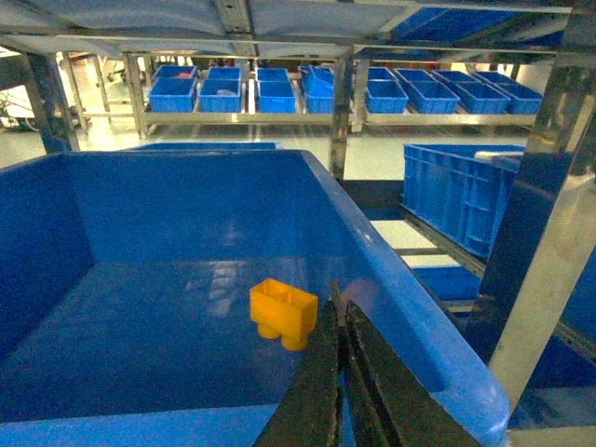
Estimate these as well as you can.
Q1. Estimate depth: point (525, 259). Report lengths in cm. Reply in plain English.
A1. Seen from the camera, point (525, 259) lies at a depth of 22.9 cm.

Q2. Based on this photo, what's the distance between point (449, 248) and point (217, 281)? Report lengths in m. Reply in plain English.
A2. Measured in 3D, the distance from point (449, 248) to point (217, 281) is 0.467 m.

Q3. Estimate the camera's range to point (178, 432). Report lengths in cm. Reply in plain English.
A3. Along the camera's viewing axis, point (178, 432) is 10.8 cm out.

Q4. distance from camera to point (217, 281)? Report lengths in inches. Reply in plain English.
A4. Point (217, 281) is at a depth of 20.4 in.

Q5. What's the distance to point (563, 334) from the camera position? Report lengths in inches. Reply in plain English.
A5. Along the camera's viewing axis, point (563, 334) is 18.4 in out.

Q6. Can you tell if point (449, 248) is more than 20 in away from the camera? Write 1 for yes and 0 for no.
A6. 1

